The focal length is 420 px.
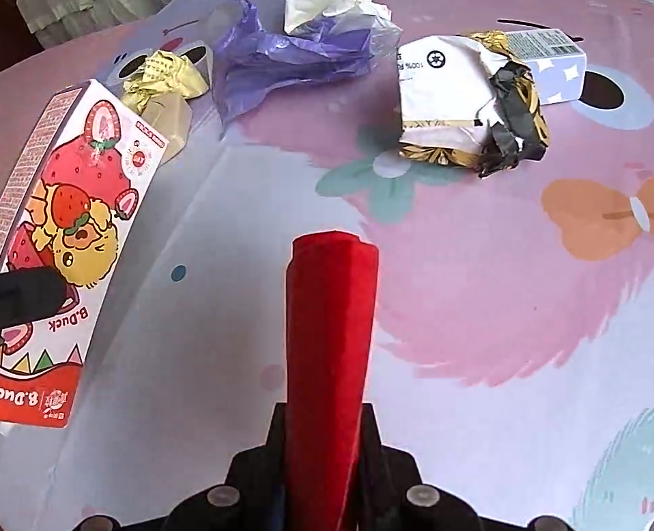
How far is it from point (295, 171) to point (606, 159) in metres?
0.17

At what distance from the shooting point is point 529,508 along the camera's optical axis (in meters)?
0.12

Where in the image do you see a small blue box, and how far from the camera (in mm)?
[551,60], 177 mm

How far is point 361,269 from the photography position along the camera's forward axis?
0.09 m

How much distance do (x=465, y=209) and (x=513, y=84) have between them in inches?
2.58

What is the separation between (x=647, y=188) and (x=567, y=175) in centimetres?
4.7

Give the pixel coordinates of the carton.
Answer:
[62,234]

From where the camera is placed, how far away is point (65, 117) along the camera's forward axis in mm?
137

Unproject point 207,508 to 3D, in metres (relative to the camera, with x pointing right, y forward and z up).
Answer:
(-0.023, 0.068, -0.046)

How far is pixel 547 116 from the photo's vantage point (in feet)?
0.67

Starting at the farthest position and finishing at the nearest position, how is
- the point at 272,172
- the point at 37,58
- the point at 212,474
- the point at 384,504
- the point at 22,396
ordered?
the point at 37,58, the point at 272,172, the point at 212,474, the point at 22,396, the point at 384,504

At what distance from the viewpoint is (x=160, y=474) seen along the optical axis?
0.17 meters

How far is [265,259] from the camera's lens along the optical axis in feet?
0.68

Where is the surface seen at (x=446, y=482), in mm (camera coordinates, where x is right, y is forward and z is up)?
(44, 134, -79)

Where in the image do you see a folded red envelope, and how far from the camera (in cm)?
(328,351), 8.1 cm

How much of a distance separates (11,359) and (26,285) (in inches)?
1.41

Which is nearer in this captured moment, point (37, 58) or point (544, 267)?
point (544, 267)

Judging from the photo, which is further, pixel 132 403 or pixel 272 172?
pixel 272 172

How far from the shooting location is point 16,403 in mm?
129

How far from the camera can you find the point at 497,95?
0.14m
